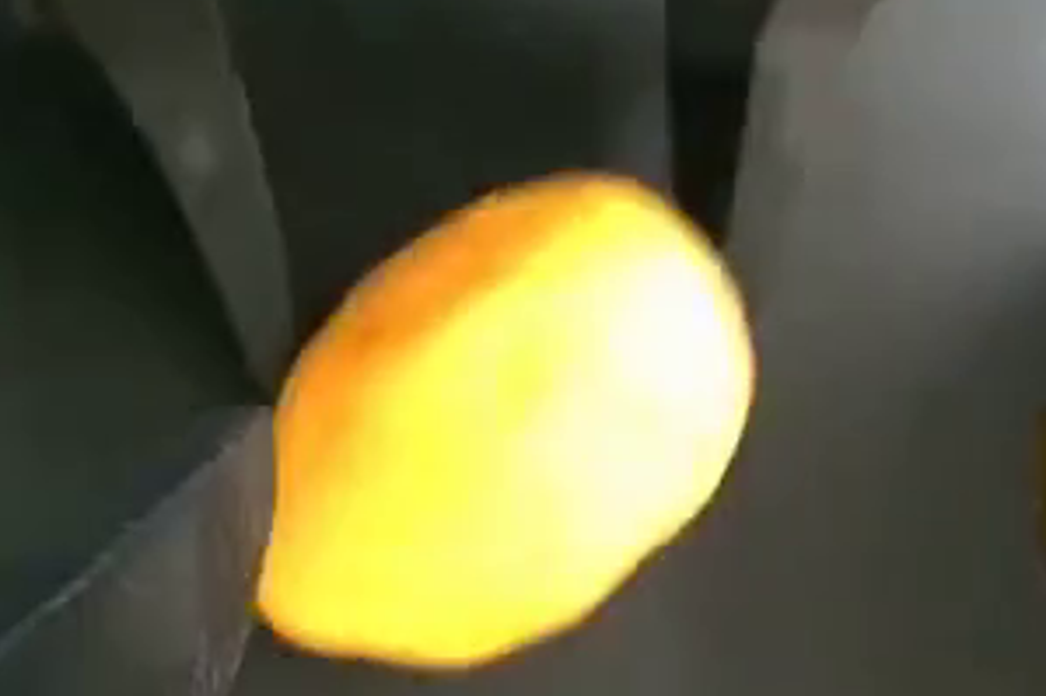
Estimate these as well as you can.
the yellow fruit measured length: 0.078 meters
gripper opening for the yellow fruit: 0.054 meters
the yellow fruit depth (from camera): 0.145 meters
